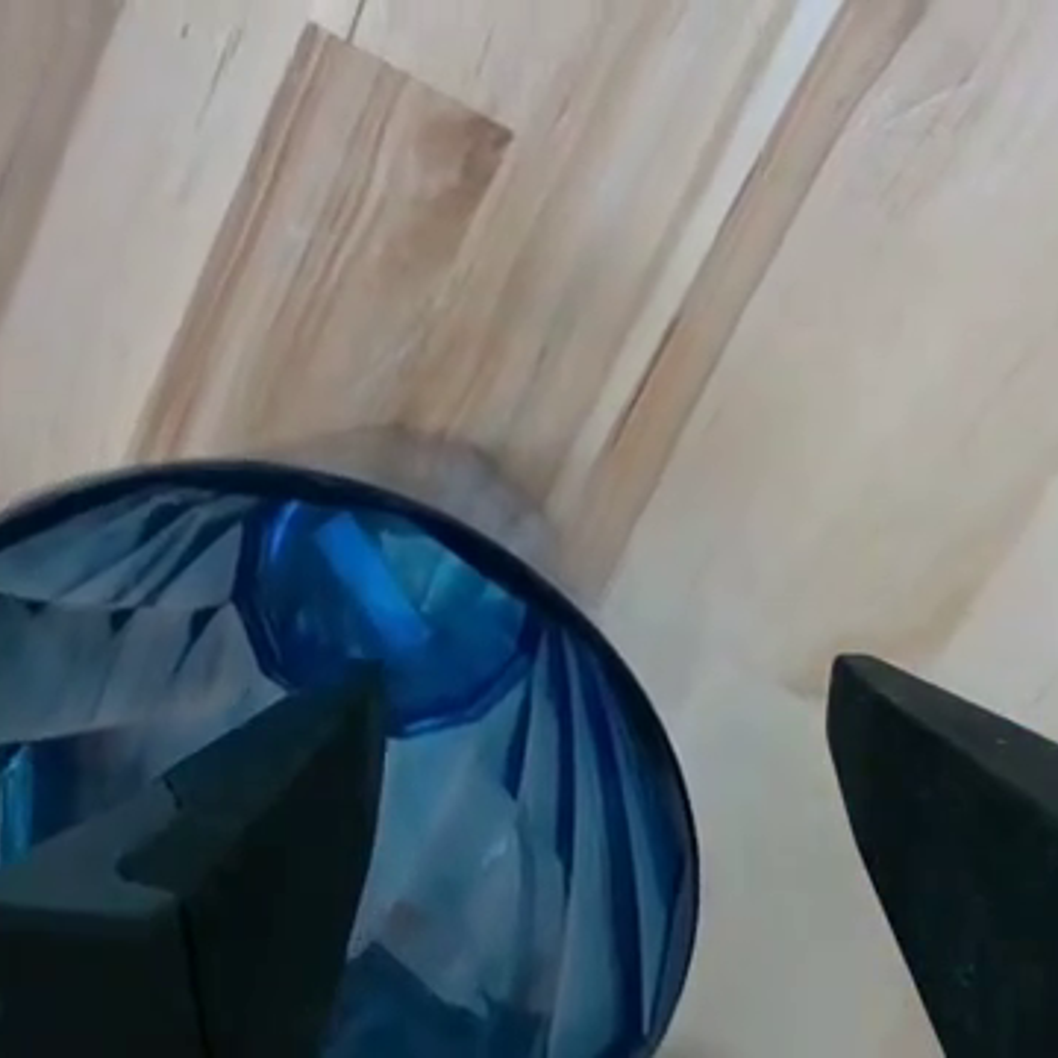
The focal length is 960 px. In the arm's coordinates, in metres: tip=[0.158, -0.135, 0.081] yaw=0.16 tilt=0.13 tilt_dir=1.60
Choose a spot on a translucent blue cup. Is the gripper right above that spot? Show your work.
Translucent blue cup: at (436, 618)
Where the gripper would land: (572, 523)
Error right in the image: about -0.029 m
Error up in the image: about -0.020 m
Image right, in the arm's axes = (cos(yaw), sin(yaw)) = (cos(0.16), sin(0.16)) = (0.987, 0.159)
Image up, in the arm's axes = (-sin(yaw), cos(yaw)) = (-0.159, 0.987)
Move = error right * image right + error up * image up = -0.029 * (0.987, 0.159) + (-0.020) * (-0.159, 0.987) = (-0.025, -0.024) m
Target = tip + move = (0.158, -0.135) + (-0.025, -0.024) = (0.133, -0.159) m
Length of the move = sqrt((-0.025)^2 + (-0.024)^2) = 0.035 m
Lined up (within 0.02 m)? 0.035 >= 0.02, so no
